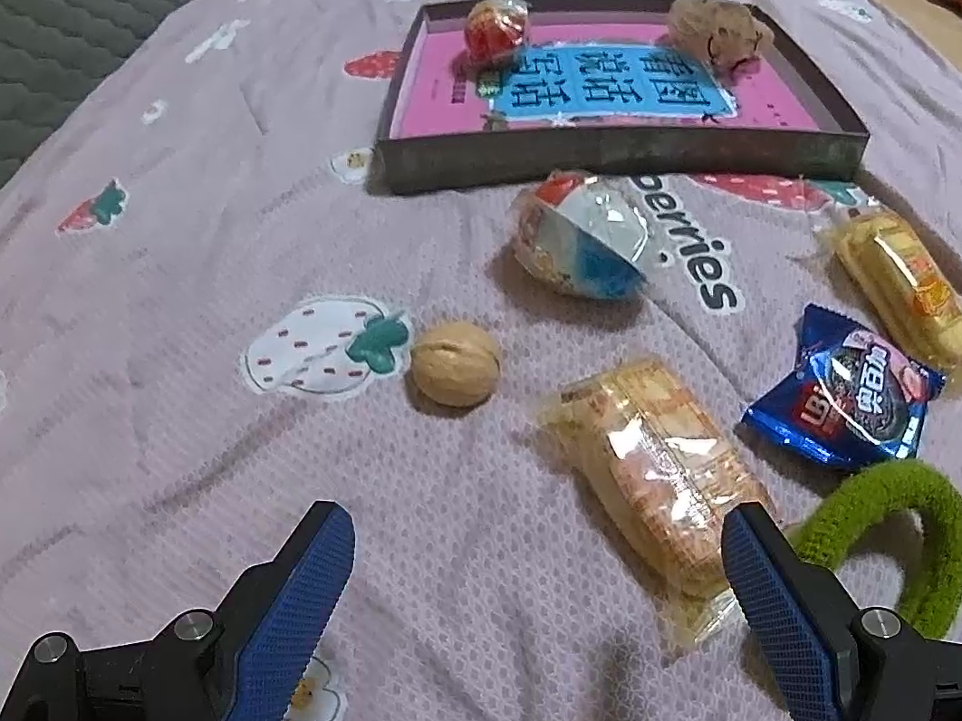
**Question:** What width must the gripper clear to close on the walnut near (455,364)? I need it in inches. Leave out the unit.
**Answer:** 1.4

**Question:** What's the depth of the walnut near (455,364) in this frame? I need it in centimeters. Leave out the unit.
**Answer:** 20.8

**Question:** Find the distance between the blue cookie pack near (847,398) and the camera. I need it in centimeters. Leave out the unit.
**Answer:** 18.2

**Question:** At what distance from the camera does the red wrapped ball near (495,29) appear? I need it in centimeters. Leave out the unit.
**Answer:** 34.9

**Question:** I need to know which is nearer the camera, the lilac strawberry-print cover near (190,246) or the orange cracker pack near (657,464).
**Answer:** orange cracker pack

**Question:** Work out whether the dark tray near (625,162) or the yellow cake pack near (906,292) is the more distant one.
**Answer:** dark tray

